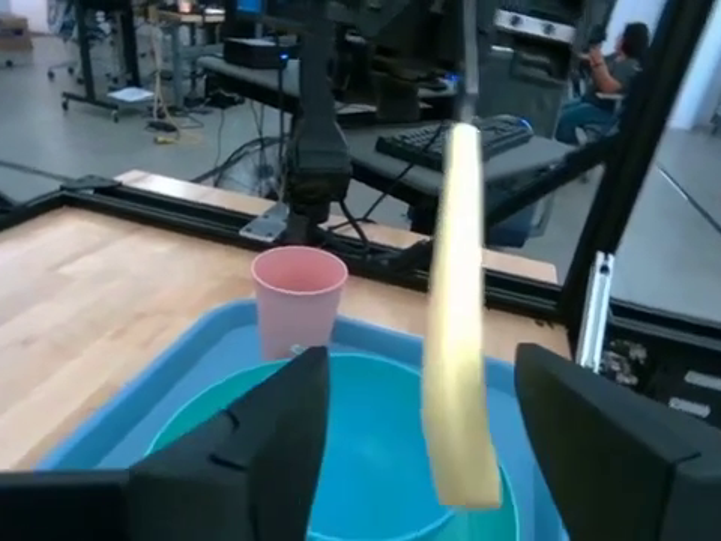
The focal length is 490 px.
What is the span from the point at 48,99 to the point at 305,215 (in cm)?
488.2

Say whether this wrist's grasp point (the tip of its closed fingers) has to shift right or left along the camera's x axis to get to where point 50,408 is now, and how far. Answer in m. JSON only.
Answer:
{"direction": "left", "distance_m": 0.265}

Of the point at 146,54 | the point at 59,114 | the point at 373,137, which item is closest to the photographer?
the point at 373,137

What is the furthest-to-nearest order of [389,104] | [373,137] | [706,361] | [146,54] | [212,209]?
[146,54] > [373,137] > [212,209] > [706,361] > [389,104]

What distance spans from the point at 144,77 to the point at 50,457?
16.426ft

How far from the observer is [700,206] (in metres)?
3.91

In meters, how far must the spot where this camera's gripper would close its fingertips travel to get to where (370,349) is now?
0.40

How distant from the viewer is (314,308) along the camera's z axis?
0.41m

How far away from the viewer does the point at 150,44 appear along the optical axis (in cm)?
447.7

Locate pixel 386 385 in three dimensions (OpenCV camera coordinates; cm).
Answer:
(2.0, 8.5, 35.9)

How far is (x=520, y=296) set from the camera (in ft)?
2.02

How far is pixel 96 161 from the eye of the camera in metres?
3.24

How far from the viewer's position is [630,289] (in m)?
2.54

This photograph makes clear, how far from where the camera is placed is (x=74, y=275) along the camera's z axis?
1.866 feet

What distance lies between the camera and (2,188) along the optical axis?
2.79 meters

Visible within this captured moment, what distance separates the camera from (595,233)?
545 mm

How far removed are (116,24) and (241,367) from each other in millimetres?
4897

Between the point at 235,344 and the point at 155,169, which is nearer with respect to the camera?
the point at 235,344

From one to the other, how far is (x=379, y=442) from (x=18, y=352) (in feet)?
1.13

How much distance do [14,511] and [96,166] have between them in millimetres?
3641

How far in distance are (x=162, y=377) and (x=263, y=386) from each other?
377mm

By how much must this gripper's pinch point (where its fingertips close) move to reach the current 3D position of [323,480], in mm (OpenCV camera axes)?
(-40, 132, 242)

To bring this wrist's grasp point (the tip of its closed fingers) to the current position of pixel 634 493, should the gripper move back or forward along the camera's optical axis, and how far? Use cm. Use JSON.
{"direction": "back", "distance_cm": 4.4}

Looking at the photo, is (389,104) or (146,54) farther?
(146,54)

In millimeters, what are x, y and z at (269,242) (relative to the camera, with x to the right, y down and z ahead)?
(-122, -37, 660)

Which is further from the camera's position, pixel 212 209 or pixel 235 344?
pixel 212 209

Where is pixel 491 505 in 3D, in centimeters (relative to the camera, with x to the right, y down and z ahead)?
(2.9, 5.1, 10.4)
